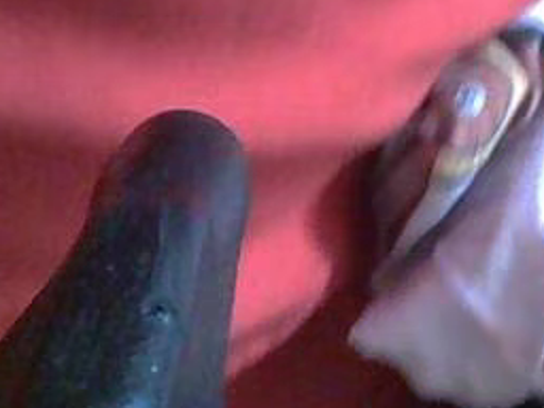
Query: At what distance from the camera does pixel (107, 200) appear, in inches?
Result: ~3.3 inches
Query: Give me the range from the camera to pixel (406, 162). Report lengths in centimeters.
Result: ~35.1 centimeters
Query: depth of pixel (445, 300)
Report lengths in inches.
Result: ~14.3 inches
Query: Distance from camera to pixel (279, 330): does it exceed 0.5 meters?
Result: nope
